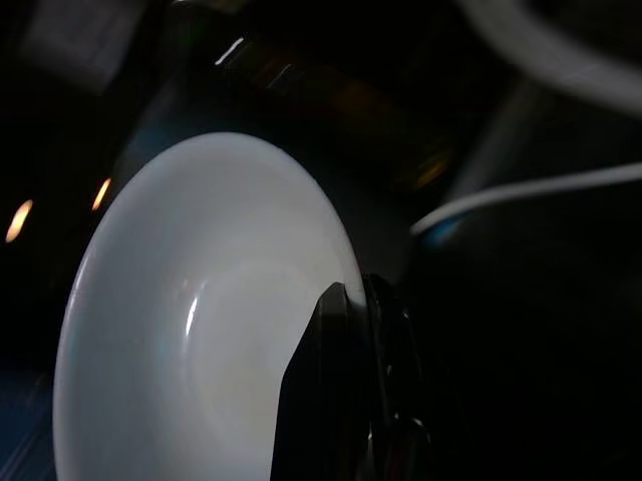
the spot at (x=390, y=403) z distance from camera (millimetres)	67
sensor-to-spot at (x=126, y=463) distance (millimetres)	157
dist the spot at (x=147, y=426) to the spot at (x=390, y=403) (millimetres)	137
